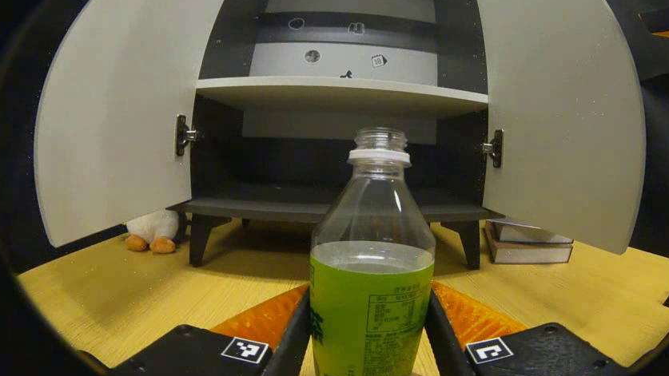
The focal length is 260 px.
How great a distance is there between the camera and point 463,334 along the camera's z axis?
0.08 meters

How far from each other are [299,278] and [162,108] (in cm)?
32.8

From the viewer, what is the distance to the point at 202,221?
343 mm

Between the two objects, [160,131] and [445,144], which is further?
[445,144]

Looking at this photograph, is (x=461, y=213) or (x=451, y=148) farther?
(x=451, y=148)

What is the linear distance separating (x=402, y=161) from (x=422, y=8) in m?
0.69

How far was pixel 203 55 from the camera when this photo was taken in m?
0.29

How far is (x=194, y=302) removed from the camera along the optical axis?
0.28 m

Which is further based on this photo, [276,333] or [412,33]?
[412,33]

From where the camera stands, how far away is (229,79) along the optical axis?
297 mm

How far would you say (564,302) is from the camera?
0.22 metres

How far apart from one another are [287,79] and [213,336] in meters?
0.31

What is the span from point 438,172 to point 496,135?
23.7 centimetres

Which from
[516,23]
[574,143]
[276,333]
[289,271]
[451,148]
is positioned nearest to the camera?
[276,333]

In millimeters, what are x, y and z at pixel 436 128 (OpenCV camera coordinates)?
(229, -152, 533)

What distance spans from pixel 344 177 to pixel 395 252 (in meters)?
0.47

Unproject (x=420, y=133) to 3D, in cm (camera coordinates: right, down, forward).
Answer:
(19.1, -13.8, 53.7)

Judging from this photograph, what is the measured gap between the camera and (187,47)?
9.62 inches

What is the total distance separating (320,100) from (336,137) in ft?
0.53

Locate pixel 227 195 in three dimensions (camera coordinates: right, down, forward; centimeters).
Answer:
(-16.9, 1.6, 37.7)

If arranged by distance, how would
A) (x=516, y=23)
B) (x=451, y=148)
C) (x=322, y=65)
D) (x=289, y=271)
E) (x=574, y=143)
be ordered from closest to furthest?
(x=574, y=143) < (x=516, y=23) < (x=289, y=271) < (x=451, y=148) < (x=322, y=65)

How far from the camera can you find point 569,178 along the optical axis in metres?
0.18

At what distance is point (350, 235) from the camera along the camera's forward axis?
10.4 centimetres
